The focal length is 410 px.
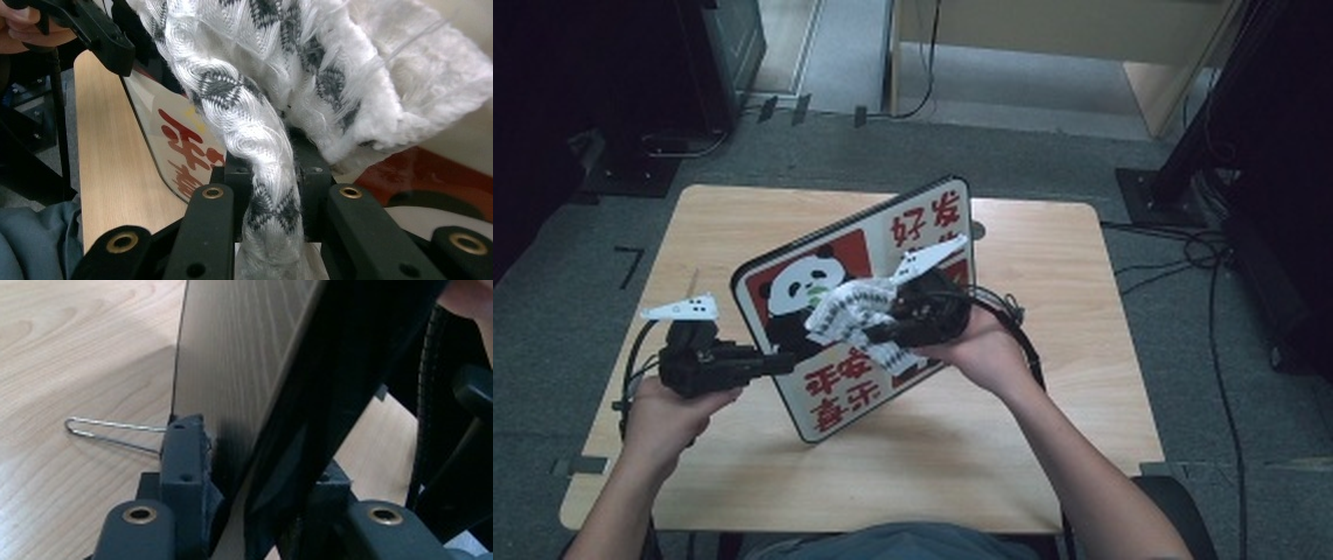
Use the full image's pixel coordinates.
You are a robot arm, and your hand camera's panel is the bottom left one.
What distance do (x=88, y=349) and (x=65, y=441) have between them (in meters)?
0.098

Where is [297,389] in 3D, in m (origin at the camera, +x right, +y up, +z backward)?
(0.008, 0.005, -0.065)

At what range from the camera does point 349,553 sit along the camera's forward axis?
76mm

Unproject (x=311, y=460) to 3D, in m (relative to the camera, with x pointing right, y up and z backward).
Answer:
(0.011, -0.007, -0.073)

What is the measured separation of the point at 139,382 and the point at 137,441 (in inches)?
2.45

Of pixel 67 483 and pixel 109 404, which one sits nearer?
pixel 67 483

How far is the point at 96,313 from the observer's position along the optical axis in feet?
1.188

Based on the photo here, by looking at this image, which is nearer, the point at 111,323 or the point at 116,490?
the point at 116,490

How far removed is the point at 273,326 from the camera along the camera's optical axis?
0.074m

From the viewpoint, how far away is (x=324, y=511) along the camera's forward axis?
82 millimetres

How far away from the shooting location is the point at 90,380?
308 mm

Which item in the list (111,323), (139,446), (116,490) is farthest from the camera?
(111,323)

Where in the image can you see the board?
[238,340]

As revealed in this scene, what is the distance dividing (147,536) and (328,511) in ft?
0.117

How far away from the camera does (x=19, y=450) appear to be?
0.239 metres

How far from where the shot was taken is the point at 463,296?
0.260 meters

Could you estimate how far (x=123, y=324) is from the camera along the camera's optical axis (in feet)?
1.222

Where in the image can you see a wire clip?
[109,433]

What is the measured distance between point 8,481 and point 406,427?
0.482 m
